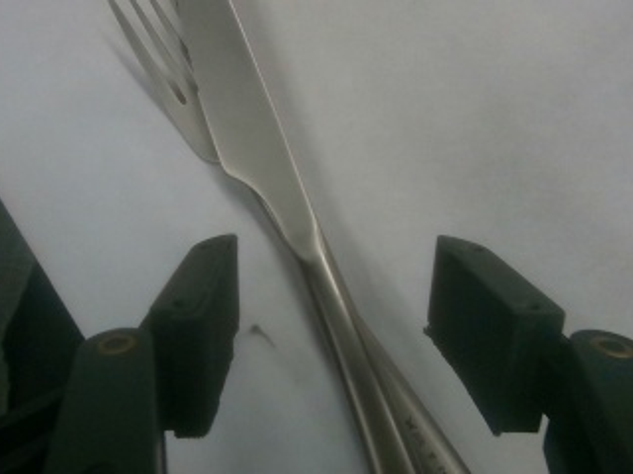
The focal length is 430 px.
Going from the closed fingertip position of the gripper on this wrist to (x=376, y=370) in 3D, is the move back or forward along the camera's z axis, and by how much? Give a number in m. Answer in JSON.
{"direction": "forward", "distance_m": 0.019}

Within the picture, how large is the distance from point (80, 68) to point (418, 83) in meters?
0.12

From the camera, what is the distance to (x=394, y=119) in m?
0.15

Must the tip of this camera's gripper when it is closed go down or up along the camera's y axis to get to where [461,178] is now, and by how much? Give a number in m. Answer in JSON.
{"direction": "up", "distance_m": 0.026}

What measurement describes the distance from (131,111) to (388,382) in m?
0.12

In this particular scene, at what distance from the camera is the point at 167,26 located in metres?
0.15

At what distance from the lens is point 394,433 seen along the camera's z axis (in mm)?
128

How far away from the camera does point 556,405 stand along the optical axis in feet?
0.21

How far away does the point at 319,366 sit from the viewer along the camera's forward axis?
0.13 metres

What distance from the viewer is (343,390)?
0.13 m

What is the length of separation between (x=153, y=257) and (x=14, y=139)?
6.6 cm

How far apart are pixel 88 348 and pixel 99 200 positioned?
0.09 m

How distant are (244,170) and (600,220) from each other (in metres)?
0.12

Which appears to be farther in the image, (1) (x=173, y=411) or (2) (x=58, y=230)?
(2) (x=58, y=230)

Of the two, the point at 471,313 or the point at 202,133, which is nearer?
the point at 471,313

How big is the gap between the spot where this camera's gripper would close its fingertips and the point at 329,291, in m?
0.03

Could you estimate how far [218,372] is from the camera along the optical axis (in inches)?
3.19

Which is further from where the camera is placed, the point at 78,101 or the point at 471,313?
the point at 78,101

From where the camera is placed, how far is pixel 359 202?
14.1cm

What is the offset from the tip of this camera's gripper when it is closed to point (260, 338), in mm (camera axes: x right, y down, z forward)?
(-21, 25, 22)

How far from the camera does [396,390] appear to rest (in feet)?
0.43

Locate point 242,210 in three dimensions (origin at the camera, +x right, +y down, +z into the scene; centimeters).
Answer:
(-2.4, -0.9, 14.0)

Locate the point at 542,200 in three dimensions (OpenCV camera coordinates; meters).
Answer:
(0.073, -0.012, 0.141)

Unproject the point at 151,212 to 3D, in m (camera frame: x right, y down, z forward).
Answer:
(-0.055, -0.008, 0.140)

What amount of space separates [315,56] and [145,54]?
6.0 cm
